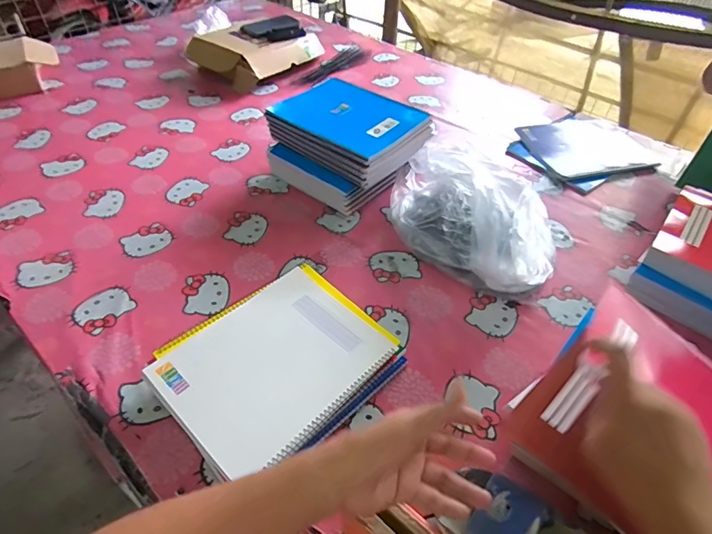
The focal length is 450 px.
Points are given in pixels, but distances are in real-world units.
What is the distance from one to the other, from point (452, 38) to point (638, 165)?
1.471 metres

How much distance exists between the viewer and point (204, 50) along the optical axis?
3.891ft

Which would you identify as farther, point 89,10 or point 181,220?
point 89,10

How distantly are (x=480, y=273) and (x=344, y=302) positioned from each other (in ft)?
0.686

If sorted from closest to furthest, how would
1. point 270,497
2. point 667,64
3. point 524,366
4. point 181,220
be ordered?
point 270,497
point 524,366
point 181,220
point 667,64

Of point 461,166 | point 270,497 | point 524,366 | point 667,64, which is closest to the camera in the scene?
point 270,497

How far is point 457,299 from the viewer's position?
2.280 ft

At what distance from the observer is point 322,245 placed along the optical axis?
76.9 centimetres

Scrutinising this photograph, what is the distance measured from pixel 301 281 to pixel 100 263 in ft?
1.121

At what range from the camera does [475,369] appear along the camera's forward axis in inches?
24.01

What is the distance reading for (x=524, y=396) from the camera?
0.498 metres

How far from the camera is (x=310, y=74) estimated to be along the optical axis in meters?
1.254

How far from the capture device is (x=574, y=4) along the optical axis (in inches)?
64.34

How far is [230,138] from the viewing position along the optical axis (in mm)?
1002

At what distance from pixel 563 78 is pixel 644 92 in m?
0.287

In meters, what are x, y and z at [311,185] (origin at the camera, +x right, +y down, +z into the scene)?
(-0.086, -0.158, 0.864)

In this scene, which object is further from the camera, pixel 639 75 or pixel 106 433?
pixel 639 75

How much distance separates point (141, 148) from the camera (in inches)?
37.59

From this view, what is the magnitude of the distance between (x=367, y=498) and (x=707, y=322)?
0.597 m

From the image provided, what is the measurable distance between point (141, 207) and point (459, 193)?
57.8cm

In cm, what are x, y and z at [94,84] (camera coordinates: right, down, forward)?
(-69.0, -48.3, 117.5)

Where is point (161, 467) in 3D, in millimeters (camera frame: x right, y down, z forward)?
(-219, 225, 500)

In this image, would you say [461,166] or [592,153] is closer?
[461,166]
